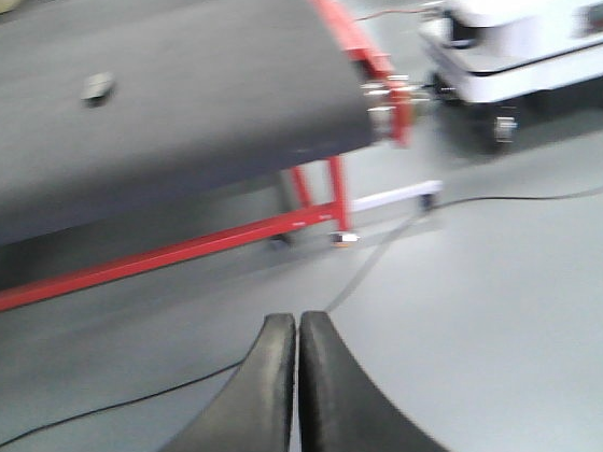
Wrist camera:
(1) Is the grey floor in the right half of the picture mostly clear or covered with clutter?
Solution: The floor there is mostly clear.
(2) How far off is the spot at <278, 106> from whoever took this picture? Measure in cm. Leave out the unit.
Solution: 77
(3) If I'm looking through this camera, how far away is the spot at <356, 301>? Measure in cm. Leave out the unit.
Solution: 151
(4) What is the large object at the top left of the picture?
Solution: It is a dark, flat surface that looks like a tabletop.
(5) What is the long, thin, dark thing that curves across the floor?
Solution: It looks like a cable lying on the floor.
